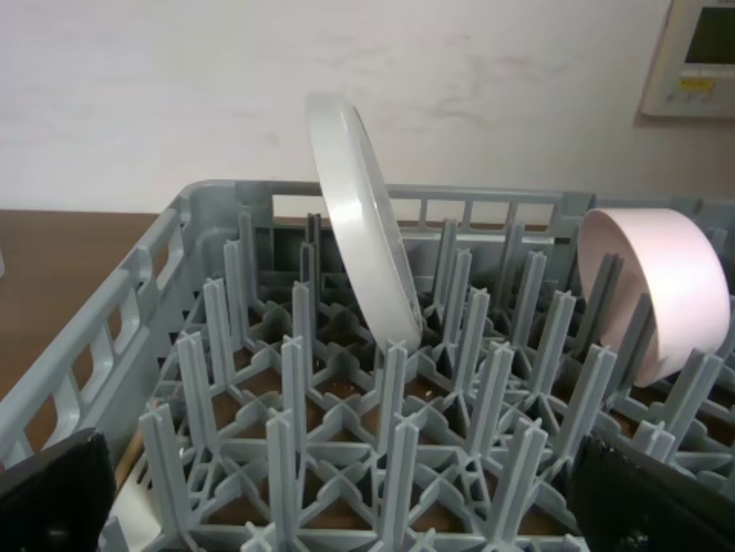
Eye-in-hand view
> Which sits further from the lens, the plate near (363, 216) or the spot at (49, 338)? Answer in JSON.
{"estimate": "spot at (49, 338)"}
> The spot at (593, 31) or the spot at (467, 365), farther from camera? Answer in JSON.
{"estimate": "spot at (593, 31)"}
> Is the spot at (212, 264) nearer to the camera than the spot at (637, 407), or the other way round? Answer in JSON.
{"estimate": "spot at (637, 407)"}
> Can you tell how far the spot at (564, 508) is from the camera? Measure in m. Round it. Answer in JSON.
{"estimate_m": 0.26}
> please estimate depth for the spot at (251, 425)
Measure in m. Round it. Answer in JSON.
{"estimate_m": 0.31}
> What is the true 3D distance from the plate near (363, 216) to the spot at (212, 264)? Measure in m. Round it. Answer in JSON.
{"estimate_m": 0.22}
